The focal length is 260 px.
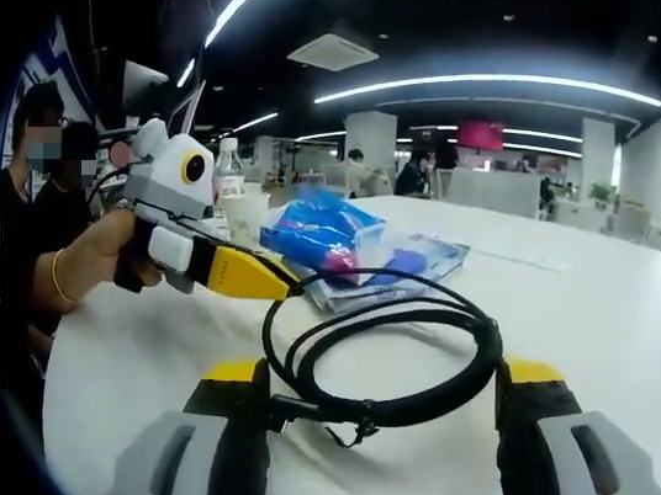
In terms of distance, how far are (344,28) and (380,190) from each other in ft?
7.335

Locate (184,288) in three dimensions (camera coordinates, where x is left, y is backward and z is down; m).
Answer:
(0.105, -0.163, 0.028)

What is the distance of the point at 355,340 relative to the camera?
7.51 inches

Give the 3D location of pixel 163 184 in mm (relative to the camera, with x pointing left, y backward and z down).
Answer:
(137, -175, -49)

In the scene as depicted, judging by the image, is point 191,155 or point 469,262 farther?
point 469,262

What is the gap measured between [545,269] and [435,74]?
439.8 cm

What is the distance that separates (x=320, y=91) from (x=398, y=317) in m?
5.418

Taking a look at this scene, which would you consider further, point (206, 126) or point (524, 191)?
point (206, 126)

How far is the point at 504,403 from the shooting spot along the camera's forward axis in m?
0.065

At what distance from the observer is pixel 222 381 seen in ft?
0.284

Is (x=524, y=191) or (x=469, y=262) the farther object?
(x=524, y=191)

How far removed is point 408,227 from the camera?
1.828 ft

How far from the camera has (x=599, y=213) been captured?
5.597ft

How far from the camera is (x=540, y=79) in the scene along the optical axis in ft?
7.675

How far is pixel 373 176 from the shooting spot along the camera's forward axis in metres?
3.273

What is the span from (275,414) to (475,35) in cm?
369.3

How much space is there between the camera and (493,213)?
0.798 m

